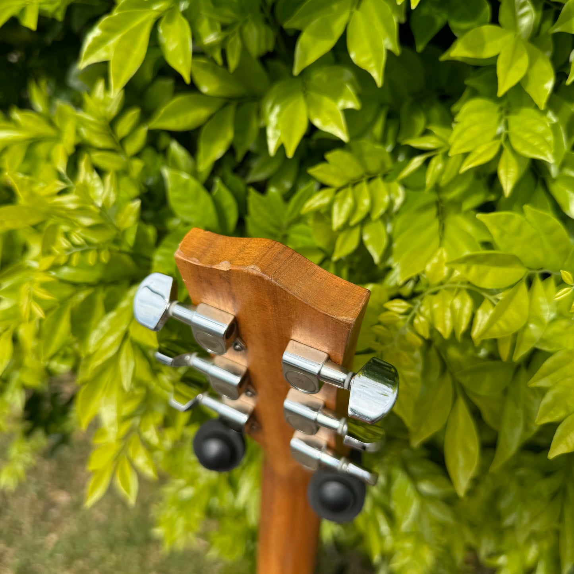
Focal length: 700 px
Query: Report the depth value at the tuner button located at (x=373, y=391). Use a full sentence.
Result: From the lens, the tuner button located at (x=373, y=391) is about 0.243m away.
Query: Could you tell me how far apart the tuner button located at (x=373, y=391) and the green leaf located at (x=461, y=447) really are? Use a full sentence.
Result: The straight-line distance between the tuner button located at (x=373, y=391) and the green leaf located at (x=461, y=447) is 0.093m.
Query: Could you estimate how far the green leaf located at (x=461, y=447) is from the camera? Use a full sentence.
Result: The green leaf located at (x=461, y=447) appears at a camera distance of 0.314m.
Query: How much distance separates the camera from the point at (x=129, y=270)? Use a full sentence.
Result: The camera sees the point at (x=129, y=270) at a depth of 0.345m.
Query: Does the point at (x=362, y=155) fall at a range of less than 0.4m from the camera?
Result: yep
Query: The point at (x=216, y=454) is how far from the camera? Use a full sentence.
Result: In this image, the depth of the point at (x=216, y=454) is roughly 0.328m.
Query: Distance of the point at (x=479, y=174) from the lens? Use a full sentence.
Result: The point at (x=479, y=174) lies at roughly 0.317m from the camera.
